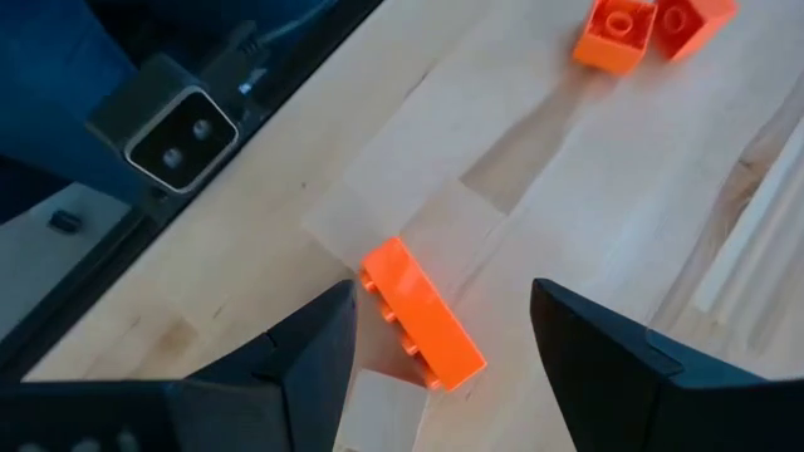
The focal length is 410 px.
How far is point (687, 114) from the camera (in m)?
0.221
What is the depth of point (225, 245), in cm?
20.0
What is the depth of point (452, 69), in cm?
22.8
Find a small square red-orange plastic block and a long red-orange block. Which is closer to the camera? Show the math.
Small square red-orange plastic block: pixel (612, 43), depth ≈ 20.6 cm
Long red-orange block: pixel (436, 340), depth ≈ 16.0 cm
Compare the depths: 16.0 < 20.6
Answer: long red-orange block
